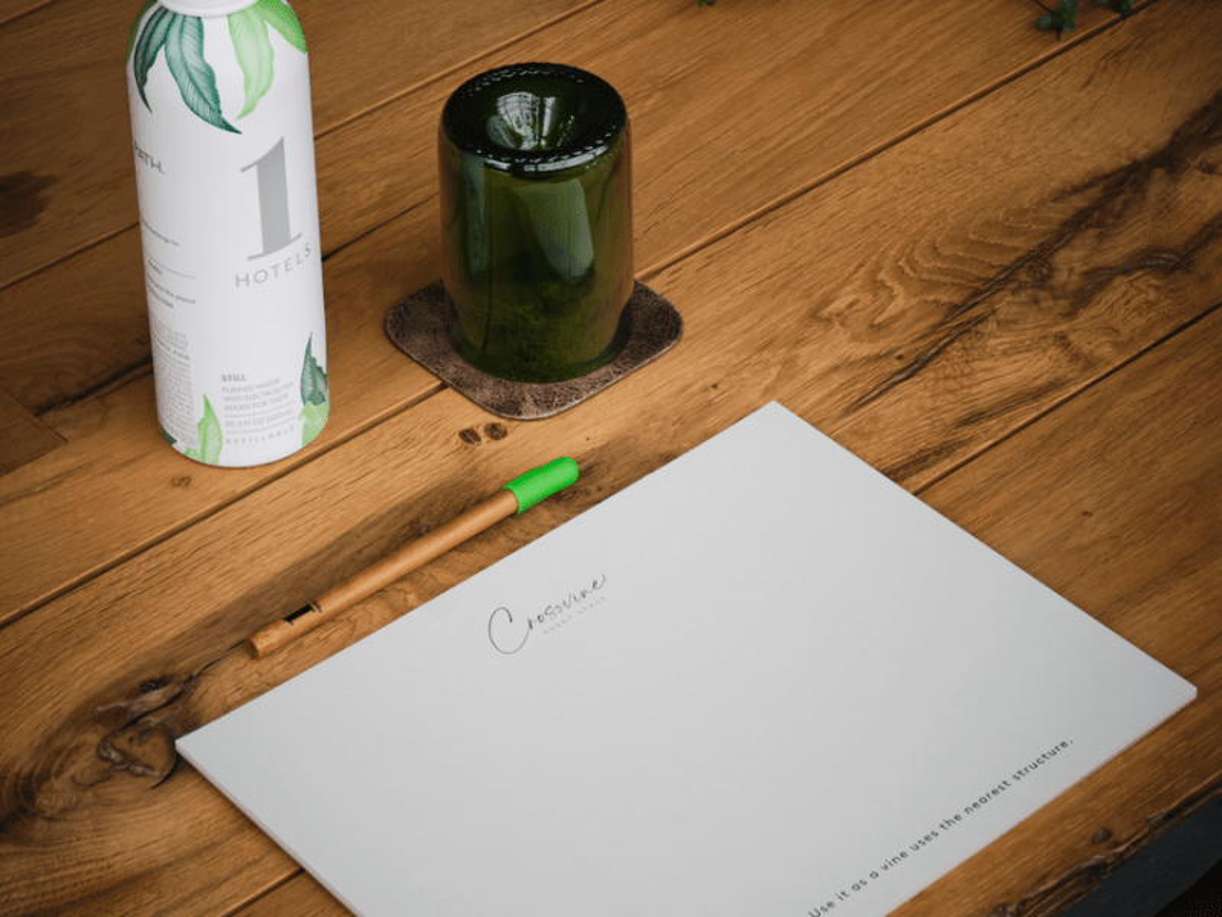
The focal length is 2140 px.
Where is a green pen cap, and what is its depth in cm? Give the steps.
Pixel: (543, 482)
Edge pixels: (515, 495), (576, 465)
Span in the image = √((576 - 515)² + (495 - 465)²) = 68 px
True span ≈ 2.5 cm
Depth = focal length · true span / span in the image = 2140 · 2.5 / 68 = 78.7 cm
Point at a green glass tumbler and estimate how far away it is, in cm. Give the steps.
Pixel: (536, 220)
Edge pixels: (533, 64), (539, 379)
Span in the image = √((539 - 533)² + (379 - 64)²) = 315 px
True span ≈ 11.6 cm
Depth = focal length · true span / span in the image = 2140 · 11.6 / 315 = 78.8 cm
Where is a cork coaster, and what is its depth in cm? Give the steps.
Pixel: (527, 396)
Edge pixels: (399, 347), (674, 344)
Span in the image = √((674 - 399)² + (347 - 344)²) = 275 px
True span ≈ 10.8 cm
Depth = focal length · true span / span in the image = 2140 · 10.8 / 275 = 84.0 cm
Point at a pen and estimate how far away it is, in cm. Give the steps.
Pixel: (420, 554)
Edge pixels: (252, 648), (576, 465)
Span in the image = √((576 - 252)² + (648 - 465)²) = 372 px
True span ≈ 13.2 cm
Depth = focal length · true span / span in the image = 2140 · 13.2 / 372 = 75.9 cm
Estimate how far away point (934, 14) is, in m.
1.013
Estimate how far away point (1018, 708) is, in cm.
71.4
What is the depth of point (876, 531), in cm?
77.0
